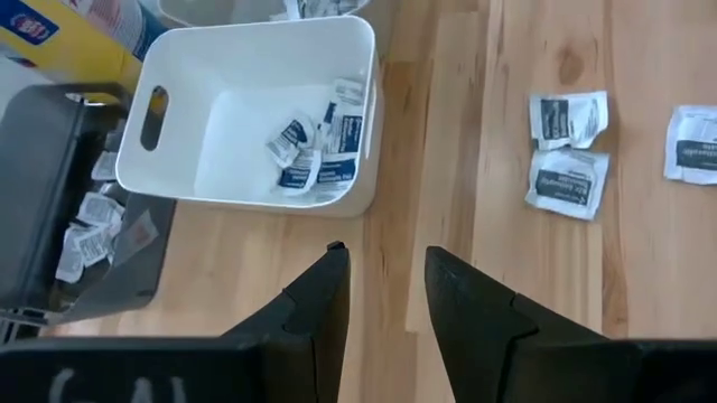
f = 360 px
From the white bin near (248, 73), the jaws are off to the right as seen in the photo.
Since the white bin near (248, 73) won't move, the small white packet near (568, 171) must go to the left in the image to meet it.
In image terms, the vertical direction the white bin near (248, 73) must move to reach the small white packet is down.
